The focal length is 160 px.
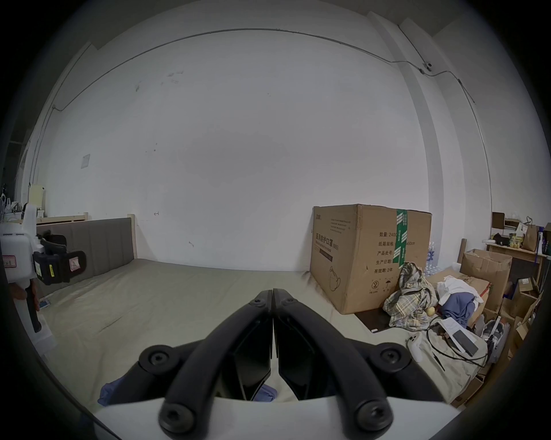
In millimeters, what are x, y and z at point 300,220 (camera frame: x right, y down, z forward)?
(182, 0, 1189)

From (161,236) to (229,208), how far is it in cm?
62.7

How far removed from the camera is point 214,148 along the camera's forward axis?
110.8cm

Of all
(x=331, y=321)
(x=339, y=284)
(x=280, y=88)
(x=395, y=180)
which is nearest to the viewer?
(x=331, y=321)

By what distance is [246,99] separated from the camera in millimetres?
1096

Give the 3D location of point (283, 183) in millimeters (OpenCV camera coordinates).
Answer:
(59, -267, 1162)

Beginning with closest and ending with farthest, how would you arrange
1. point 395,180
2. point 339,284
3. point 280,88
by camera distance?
1. point 339,284
2. point 280,88
3. point 395,180

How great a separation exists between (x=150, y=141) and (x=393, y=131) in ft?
7.550

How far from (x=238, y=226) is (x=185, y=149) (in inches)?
29.89

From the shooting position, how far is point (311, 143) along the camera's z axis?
115.4 cm

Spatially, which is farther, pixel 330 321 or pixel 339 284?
pixel 339 284

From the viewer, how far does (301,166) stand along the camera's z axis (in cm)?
116.2

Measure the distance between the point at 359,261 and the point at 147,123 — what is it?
1936 millimetres

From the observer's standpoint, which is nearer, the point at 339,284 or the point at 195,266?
the point at 339,284

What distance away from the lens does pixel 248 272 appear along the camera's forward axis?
111.0cm

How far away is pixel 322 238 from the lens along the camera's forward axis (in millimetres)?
976

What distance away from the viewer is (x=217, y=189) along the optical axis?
1131mm

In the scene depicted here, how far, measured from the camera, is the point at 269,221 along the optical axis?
117.3 cm

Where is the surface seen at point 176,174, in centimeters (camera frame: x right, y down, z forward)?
(-77.9, -36.6, 109.8)

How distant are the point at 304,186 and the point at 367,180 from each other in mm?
561

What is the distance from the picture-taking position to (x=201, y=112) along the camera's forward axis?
3.532ft

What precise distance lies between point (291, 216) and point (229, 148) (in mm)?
691
